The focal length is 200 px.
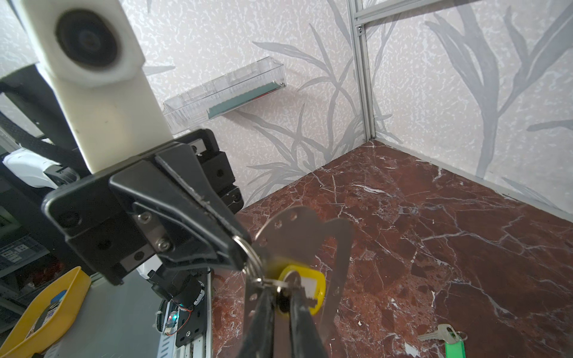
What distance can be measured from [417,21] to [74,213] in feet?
2.327

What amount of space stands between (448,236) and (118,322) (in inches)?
33.54

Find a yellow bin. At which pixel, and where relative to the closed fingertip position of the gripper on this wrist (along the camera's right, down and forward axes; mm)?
[47,309], offset (-780, 357, 581)

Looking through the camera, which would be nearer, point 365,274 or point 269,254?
point 269,254

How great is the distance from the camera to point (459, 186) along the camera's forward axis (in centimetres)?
50.0

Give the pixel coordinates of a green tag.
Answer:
(452, 348)

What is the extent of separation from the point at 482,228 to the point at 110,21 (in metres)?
0.604

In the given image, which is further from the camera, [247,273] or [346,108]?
[346,108]

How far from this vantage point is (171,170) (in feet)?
0.364

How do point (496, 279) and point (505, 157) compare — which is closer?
point (496, 279)

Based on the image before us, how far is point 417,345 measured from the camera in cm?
31.4

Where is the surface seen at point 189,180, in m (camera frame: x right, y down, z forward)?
(-0.047, 0.000, 0.106)

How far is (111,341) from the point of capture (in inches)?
20.58

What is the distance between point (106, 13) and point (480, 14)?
0.602 meters

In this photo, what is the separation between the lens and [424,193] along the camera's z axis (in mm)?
520

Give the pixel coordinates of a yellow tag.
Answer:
[315, 288]

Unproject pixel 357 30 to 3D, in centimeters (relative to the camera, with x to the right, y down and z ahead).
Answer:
(25.4, -45.6, 65.6)

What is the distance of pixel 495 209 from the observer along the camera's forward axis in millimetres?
427

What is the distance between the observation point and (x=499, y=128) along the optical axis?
1.445 feet

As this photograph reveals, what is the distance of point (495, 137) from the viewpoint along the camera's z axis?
45.4 cm
